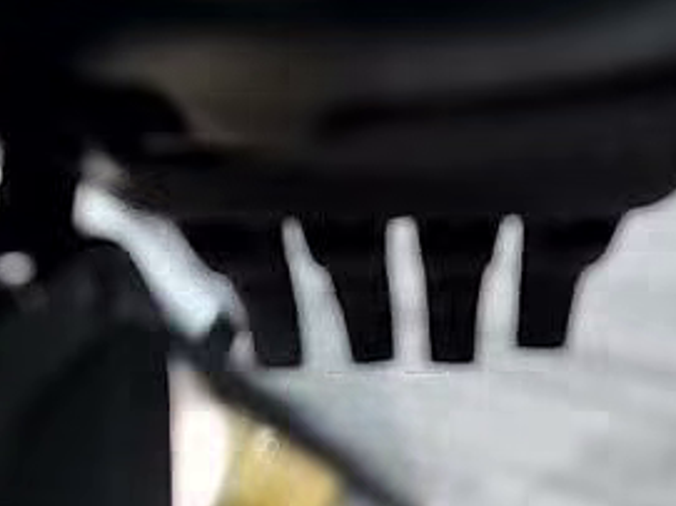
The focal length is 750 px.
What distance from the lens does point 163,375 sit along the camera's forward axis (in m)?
0.084

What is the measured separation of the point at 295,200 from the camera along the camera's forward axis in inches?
2.95

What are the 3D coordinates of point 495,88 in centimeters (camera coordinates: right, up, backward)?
(1.2, 1.2, -5.8)

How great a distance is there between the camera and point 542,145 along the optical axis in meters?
0.066

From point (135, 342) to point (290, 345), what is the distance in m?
0.054

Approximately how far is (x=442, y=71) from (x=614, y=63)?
0.013 m

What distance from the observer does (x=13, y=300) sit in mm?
65

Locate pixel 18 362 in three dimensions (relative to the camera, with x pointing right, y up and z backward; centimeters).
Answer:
(-2.6, -0.9, -6.5)

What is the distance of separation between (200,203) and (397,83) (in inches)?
0.99

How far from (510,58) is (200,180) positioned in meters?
0.029

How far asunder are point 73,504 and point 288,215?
0.035m

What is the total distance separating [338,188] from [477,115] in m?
0.016

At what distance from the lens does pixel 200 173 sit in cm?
6.8

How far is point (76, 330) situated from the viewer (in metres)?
0.071

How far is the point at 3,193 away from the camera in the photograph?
0.220 ft

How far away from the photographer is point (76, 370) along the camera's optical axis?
0.235 feet

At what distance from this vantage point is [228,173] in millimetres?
68

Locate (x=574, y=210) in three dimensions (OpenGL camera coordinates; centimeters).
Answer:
(2.5, 0.4, -7.7)
